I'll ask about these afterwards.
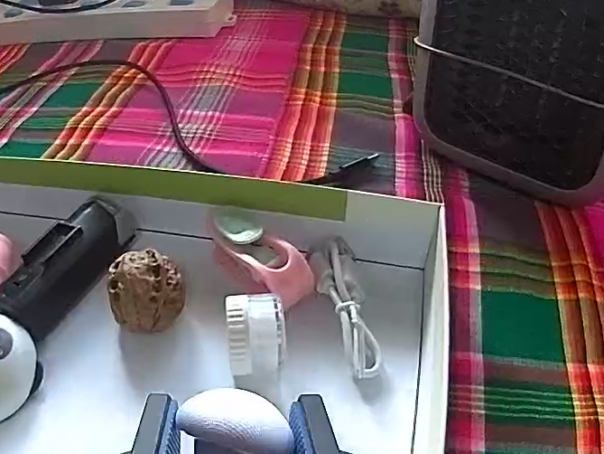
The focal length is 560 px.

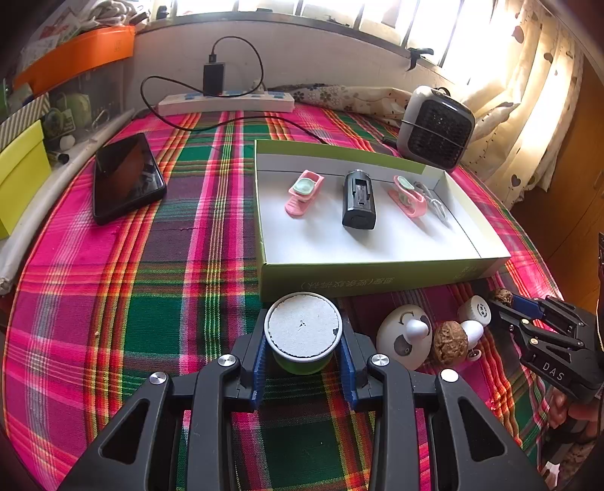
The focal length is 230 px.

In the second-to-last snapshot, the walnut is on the left.
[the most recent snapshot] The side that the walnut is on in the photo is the right.
